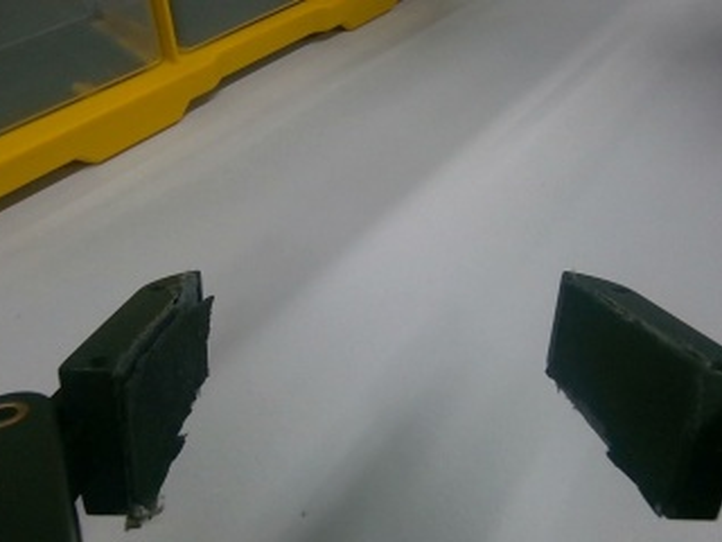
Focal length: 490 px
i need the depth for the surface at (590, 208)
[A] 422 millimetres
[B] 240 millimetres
B

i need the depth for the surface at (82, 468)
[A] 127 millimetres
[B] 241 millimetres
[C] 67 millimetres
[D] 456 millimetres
C

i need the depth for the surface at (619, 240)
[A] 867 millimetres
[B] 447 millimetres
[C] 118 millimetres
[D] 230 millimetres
D

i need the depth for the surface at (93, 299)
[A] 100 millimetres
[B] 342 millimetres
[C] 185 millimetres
C

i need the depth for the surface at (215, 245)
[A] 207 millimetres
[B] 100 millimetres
A

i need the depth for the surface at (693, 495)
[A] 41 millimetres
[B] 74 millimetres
B

